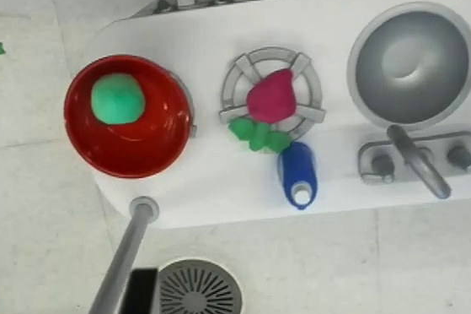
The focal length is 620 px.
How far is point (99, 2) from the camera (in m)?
1.214
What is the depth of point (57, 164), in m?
1.363
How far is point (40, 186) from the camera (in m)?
1.386
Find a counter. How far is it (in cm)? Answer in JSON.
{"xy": [211, 192], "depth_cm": 86.8}
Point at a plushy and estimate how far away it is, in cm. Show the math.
Position in the image: (118, 99)
Edge pixels: (90, 101), (144, 97)
Span in the image = √((144 − 90)² + (101 − 97)²) = 54 px
Physical span ≈ 6.6 cm
Depth = focal length × physical span / span in the image = 620 × 6.6 / 54 = 75.8 cm
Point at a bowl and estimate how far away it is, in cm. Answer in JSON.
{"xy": [152, 135], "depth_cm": 81.3}
